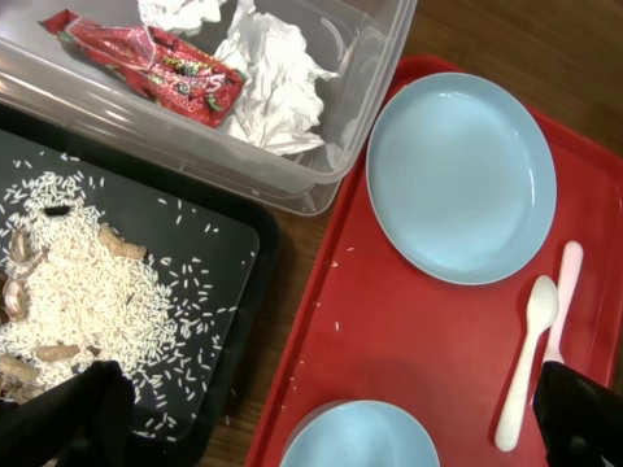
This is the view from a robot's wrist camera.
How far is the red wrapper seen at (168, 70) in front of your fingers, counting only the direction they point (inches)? About 9.9 in along the axis.
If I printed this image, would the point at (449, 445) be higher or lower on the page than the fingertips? In the image, the point at (449, 445) appears lower than the fingertips.
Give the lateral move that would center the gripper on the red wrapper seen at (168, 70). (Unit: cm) 11.9 cm to the left, roughly.
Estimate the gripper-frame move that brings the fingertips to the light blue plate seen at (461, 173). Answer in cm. You'd move 11.4 cm to the right, 4.5 cm down and 29.5 cm forward.
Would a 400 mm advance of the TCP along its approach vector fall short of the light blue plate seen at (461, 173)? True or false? False.
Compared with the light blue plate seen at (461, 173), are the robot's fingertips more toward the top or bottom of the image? The robot's fingertips are closer to the bottom edge than the light blue plate seen at (461, 173).
